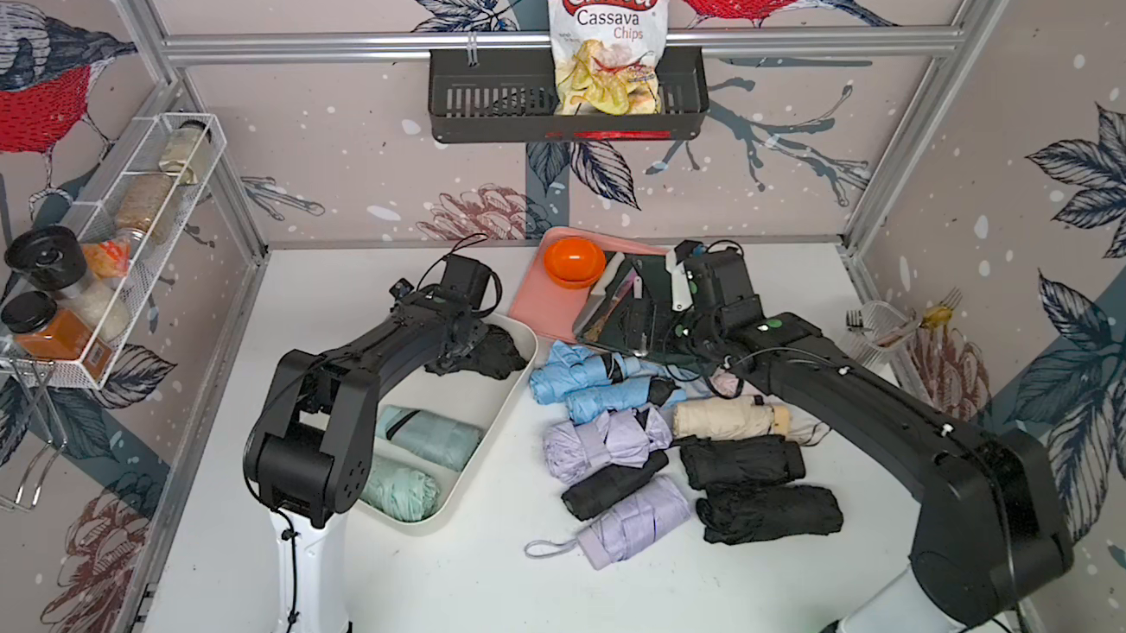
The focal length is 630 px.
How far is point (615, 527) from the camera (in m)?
0.84
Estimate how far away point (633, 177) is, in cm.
119.3
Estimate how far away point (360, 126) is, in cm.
110.0
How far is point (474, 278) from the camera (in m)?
0.83
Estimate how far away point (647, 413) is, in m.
0.91
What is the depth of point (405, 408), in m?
0.97
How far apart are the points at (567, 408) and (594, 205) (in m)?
0.44
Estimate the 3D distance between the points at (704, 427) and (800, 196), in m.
0.56
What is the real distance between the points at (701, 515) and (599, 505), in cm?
14.7
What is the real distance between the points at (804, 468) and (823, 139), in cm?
59.1
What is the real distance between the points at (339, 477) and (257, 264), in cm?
86.0
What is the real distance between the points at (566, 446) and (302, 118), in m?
0.70
